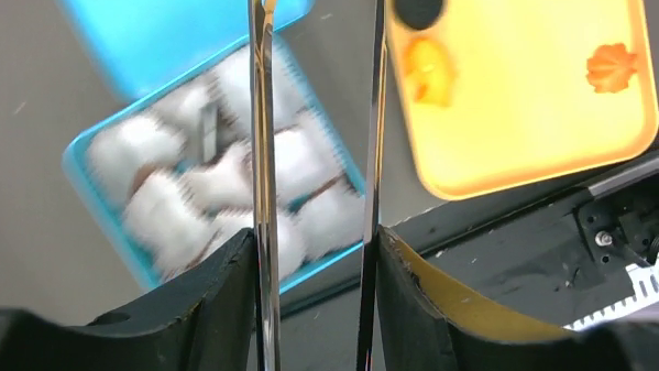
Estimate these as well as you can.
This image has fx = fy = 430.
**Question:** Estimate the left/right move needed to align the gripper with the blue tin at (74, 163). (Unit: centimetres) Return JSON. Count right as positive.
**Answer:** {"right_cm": -18.3}

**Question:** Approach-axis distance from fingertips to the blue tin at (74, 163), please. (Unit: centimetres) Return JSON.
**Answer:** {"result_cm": 13.6}

